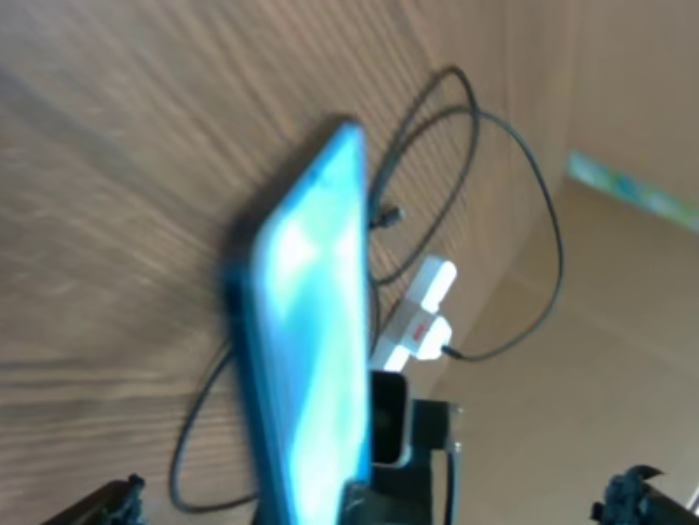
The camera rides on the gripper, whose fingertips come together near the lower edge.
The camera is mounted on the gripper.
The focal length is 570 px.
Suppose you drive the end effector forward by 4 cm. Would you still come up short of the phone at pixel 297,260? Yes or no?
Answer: no
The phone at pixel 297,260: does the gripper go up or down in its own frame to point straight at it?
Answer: up
